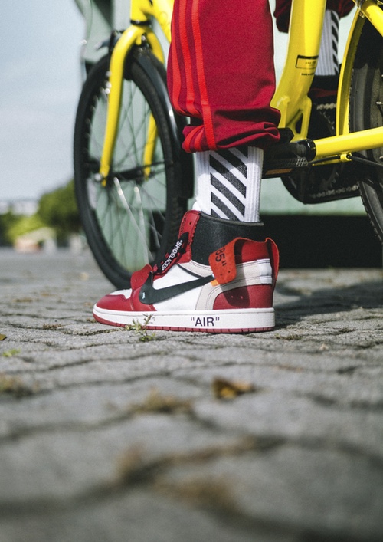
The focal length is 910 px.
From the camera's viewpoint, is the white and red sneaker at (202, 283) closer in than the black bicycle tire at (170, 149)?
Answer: yep
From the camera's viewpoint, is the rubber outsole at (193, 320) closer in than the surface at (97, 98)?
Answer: yep
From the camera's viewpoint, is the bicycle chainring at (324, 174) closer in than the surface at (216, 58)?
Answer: nope
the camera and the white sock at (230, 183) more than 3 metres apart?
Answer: nope
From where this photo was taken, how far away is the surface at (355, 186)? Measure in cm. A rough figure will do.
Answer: I'd say 175 centimetres.
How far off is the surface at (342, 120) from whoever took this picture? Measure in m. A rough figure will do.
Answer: Roughly 1.70 metres.
